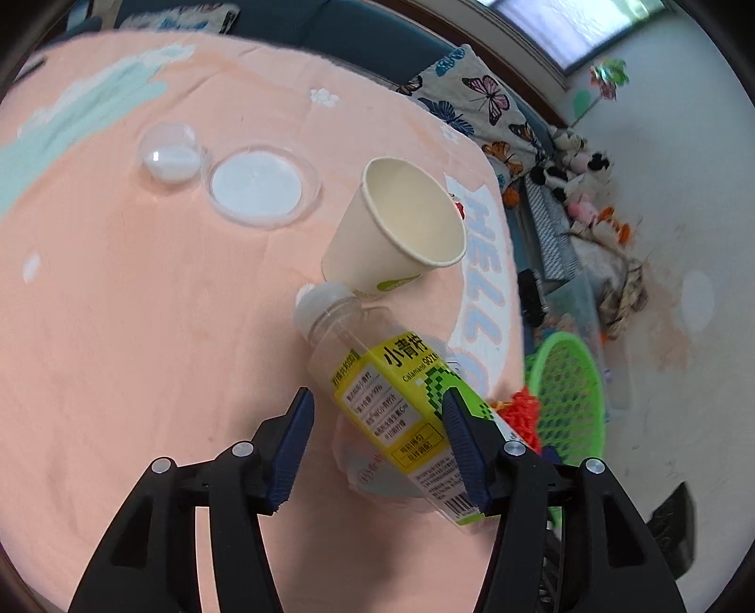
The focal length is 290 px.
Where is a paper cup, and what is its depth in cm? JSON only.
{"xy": [368, 243], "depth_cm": 14.7}
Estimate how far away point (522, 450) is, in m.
0.07
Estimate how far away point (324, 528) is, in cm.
14.7
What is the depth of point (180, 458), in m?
0.12
